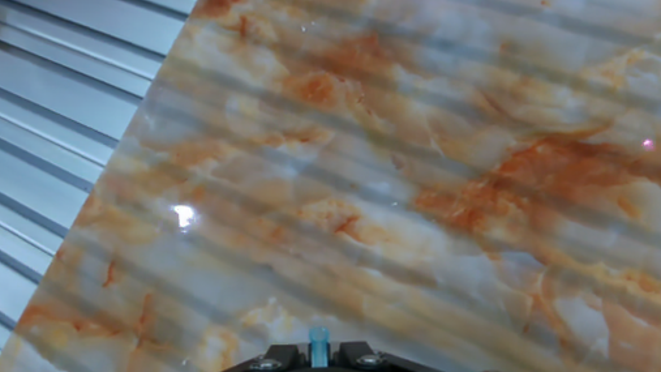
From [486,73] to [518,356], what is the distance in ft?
0.622

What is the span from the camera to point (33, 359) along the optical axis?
17.31 inches

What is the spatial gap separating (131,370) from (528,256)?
0.284 metres

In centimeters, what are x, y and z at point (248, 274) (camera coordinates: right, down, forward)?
(-5.8, 6.3, 41.5)

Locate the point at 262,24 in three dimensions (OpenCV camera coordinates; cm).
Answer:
(-5.4, -12.9, 47.3)

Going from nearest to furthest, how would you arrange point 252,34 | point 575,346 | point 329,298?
point 575,346, point 329,298, point 252,34

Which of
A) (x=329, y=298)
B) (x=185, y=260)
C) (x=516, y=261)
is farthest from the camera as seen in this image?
(x=185, y=260)

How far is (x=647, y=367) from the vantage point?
0.336m

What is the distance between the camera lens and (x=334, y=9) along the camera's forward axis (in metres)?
0.459

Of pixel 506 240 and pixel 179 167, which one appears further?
pixel 179 167

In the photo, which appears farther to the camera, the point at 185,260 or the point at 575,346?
the point at 185,260

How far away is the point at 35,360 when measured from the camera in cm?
43.9

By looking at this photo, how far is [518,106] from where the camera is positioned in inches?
15.72

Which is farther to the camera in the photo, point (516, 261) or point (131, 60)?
point (131, 60)

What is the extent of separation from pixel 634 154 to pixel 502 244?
0.098 metres

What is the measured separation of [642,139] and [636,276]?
0.087 meters

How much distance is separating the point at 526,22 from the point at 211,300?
0.294m

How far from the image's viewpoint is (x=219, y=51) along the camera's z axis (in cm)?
47.7

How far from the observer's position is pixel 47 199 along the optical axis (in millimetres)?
481

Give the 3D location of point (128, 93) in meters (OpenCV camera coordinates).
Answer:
(-0.167, -0.077, 0.490)

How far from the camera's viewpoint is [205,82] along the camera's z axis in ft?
1.548

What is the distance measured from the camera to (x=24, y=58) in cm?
53.3

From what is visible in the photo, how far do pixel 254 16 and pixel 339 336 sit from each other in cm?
26.1
